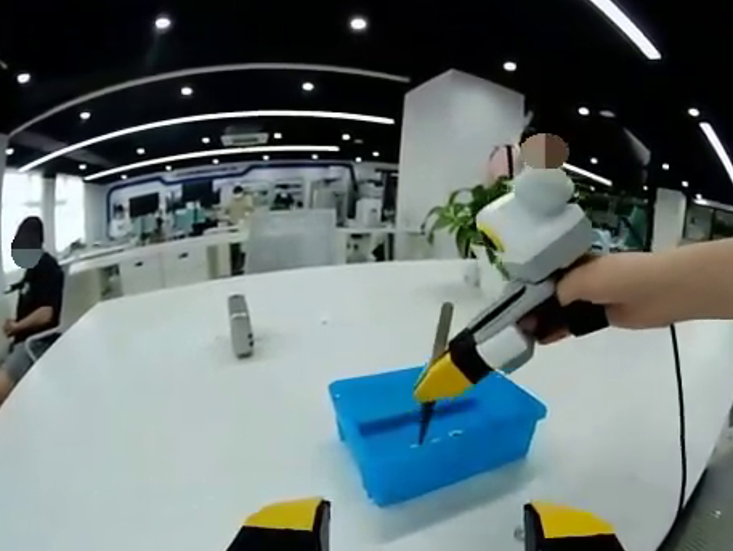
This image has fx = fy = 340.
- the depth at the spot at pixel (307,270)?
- Approximately 43.7 inches.
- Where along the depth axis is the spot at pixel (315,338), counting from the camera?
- Approximately 21.6 inches.
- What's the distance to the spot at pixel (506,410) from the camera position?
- Approximately 11.5 inches.
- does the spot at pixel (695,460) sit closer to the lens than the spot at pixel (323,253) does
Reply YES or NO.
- YES.
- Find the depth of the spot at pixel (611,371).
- Approximately 15.7 inches.
